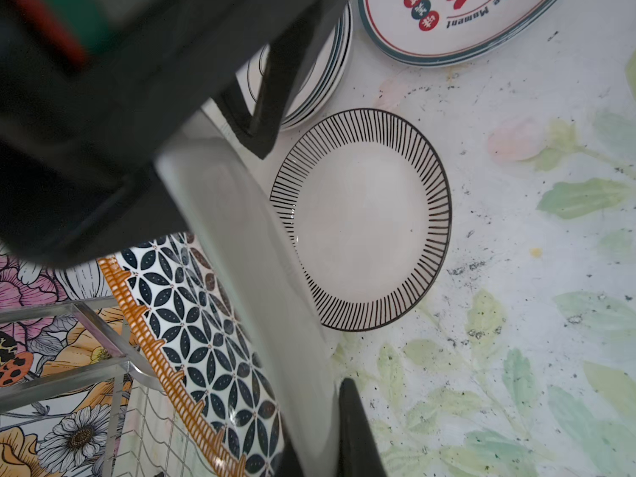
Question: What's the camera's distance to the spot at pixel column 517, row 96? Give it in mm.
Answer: 234mm

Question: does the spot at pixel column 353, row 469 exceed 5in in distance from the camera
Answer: no

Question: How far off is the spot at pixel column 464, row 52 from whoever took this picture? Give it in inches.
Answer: 9.1in

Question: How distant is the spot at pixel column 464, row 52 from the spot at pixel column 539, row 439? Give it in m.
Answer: 0.293m

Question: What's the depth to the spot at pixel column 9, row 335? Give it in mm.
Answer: 449mm

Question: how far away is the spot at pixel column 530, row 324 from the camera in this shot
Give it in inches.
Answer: 8.8in

